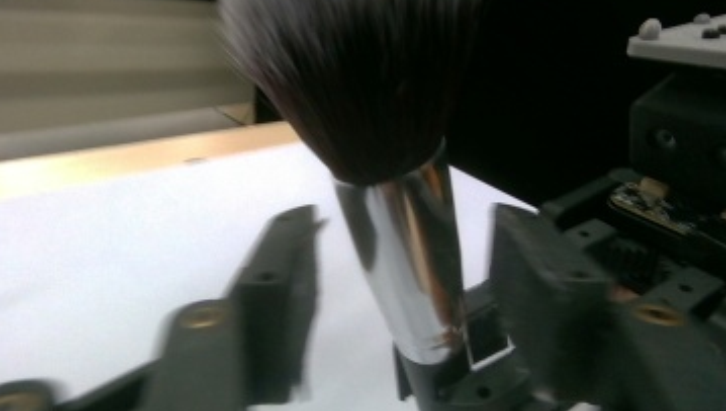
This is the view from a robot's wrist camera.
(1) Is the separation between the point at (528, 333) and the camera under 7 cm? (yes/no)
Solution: No.
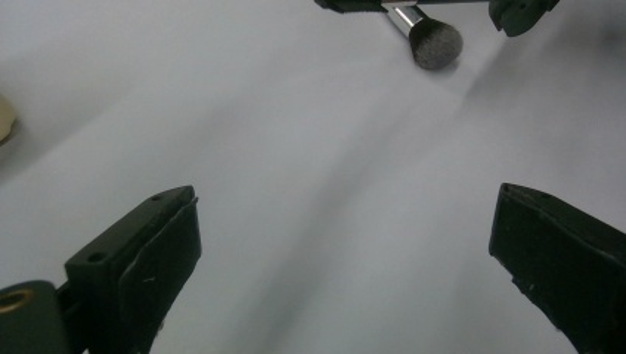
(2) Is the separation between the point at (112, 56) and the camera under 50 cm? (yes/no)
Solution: Yes.
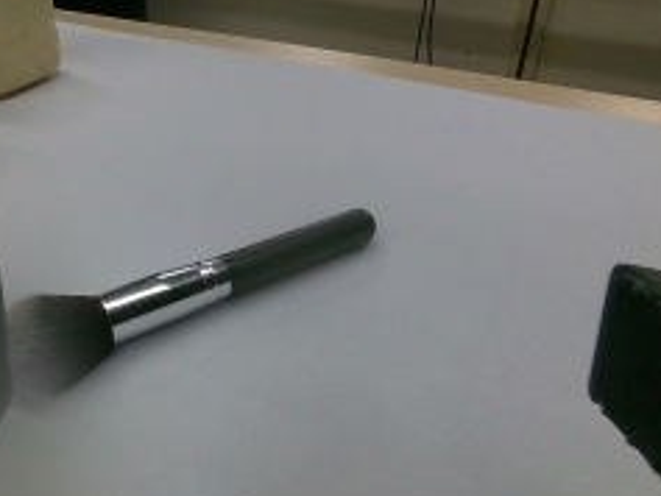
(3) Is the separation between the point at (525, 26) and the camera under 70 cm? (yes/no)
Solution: No.
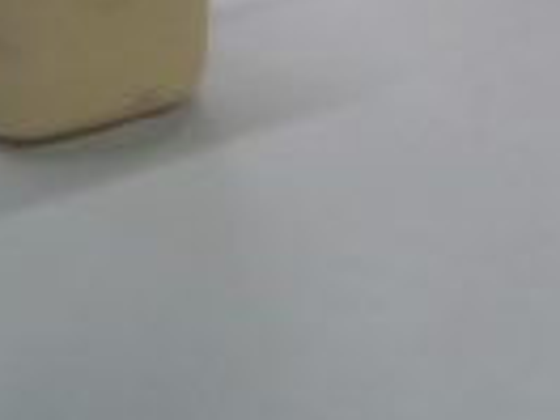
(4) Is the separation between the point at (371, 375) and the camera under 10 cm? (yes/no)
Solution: No.
